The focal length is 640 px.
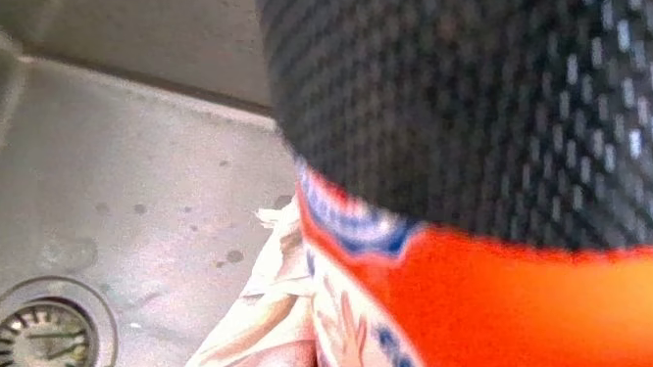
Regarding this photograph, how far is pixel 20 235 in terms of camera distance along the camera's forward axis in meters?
0.576

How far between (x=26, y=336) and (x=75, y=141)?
0.169 metres

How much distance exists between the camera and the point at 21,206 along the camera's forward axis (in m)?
0.583

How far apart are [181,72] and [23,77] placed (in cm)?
15.7

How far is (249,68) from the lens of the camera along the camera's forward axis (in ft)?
1.674

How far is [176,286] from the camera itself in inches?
21.53

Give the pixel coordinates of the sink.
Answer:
[88,162]

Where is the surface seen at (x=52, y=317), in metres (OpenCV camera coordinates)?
(-0.222, 0.111, 0.553)

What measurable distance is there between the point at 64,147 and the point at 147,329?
17.9cm

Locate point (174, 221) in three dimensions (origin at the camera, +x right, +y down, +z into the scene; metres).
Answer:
(-0.126, 0.033, 0.564)

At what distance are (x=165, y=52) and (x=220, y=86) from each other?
5.2cm

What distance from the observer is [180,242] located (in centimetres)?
55.7

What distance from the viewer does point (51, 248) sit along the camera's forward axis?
57.0 cm

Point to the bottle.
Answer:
[538, 357]

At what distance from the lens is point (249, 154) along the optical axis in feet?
1.886

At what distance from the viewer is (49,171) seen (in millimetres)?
589
